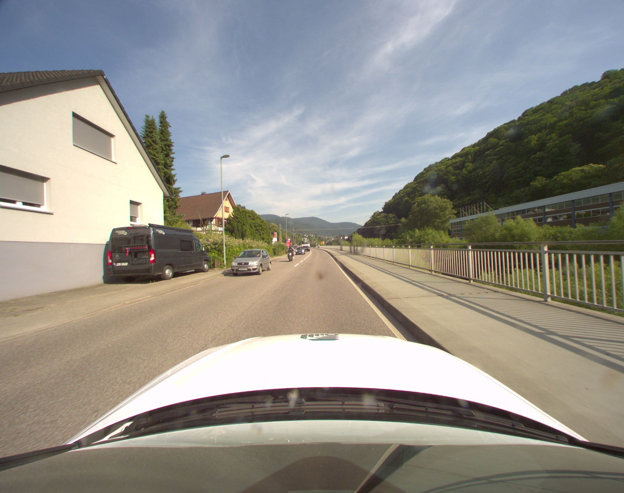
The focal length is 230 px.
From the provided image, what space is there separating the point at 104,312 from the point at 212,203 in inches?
1454

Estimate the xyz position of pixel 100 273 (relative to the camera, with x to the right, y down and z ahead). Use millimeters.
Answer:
(-9405, 1219, 10172)

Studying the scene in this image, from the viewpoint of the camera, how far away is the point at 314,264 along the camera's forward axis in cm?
1919

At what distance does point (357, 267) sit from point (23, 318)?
11951 mm

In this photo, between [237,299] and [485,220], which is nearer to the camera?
[237,299]

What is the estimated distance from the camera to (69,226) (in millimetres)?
8927

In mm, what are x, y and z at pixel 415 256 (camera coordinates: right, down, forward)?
(4781, 531, 11264)

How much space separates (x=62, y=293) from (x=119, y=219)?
13.7ft

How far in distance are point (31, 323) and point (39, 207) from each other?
5852 millimetres

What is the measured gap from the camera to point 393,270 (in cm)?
1107

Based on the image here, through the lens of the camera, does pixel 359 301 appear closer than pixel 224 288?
Yes

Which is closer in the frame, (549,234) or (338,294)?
(338,294)

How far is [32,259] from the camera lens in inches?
305

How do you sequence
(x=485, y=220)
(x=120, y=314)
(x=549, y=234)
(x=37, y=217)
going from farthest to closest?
(x=485, y=220) > (x=549, y=234) > (x=37, y=217) > (x=120, y=314)

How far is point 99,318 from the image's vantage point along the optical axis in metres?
5.32

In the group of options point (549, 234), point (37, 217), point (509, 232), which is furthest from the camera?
point (509, 232)

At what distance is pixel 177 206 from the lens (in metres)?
26.3

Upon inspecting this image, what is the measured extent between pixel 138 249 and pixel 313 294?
776 cm

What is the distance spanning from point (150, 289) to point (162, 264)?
6.16ft

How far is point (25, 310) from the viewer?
238 inches

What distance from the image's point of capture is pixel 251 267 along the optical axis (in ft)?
43.5

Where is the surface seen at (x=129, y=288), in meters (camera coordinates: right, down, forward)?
(-7.39, 1.68, 9.25)

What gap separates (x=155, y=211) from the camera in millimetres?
13859
